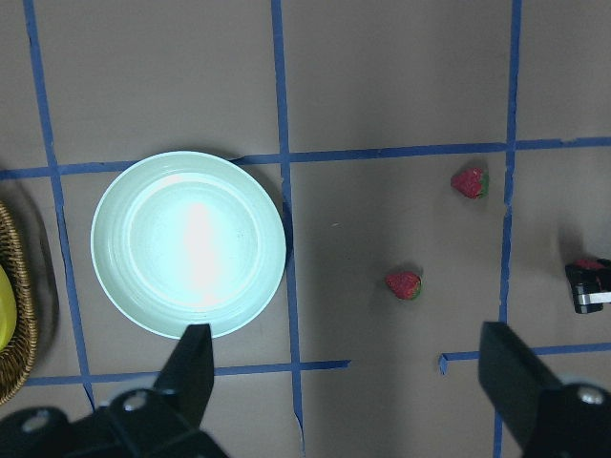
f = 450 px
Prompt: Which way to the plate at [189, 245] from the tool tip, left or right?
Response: left

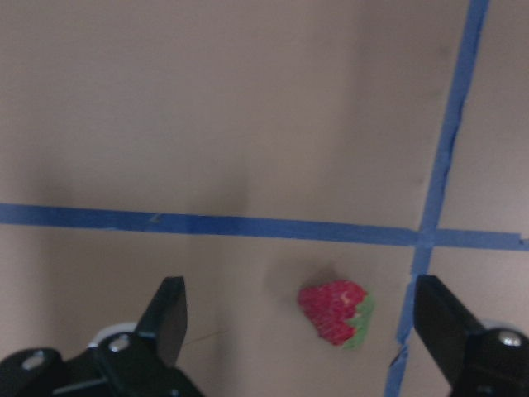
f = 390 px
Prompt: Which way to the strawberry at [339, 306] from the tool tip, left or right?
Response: right

